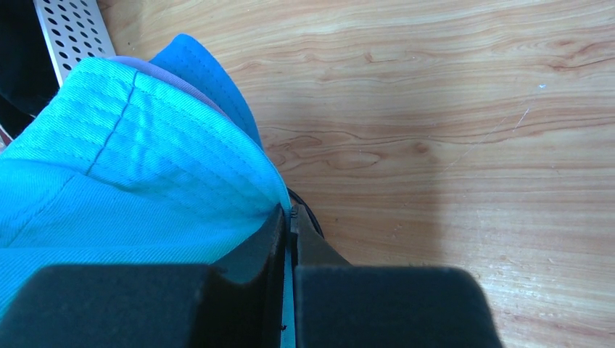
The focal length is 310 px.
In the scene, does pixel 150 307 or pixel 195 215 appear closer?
pixel 150 307

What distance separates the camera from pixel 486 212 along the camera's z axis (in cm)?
21.1

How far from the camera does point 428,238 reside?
0.227 m

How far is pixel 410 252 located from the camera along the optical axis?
0.233 meters

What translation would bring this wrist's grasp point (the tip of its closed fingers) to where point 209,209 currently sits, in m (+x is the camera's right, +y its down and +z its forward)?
(-0.040, -0.002, 0.001)

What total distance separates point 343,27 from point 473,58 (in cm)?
10.4

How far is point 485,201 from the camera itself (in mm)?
212

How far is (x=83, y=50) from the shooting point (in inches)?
13.31

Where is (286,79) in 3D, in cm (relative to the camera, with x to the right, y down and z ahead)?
(-1.6, -8.4, 28.1)

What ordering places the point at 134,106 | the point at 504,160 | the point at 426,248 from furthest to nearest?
the point at 426,248 > the point at 504,160 > the point at 134,106

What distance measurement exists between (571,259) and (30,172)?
296 millimetres

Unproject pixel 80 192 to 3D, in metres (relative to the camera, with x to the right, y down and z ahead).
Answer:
(-0.099, 0.009, 0.137)

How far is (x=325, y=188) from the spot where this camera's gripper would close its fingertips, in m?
0.116

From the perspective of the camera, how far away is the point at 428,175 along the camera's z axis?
0.748 ft

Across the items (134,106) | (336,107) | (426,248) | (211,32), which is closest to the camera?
(134,106)

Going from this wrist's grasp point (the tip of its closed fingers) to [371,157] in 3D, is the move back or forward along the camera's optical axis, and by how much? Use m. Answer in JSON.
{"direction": "forward", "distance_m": 0.097}

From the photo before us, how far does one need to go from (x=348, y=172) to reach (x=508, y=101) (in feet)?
0.399

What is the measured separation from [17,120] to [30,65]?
6.3 cm

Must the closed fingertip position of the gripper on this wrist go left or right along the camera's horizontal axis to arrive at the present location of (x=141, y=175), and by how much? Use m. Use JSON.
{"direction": "left", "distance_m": 0.071}

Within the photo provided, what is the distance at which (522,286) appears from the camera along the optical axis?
7.94 inches

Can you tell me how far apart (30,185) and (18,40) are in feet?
0.894

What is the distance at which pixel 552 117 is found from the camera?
196 millimetres

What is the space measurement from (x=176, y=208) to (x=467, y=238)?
0.190 meters

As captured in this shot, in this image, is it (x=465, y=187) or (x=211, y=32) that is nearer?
(x=465, y=187)

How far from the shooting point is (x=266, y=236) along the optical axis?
0.102 metres

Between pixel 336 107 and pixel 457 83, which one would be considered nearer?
pixel 457 83

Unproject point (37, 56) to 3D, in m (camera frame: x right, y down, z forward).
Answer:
(-0.278, -0.120, 0.321)
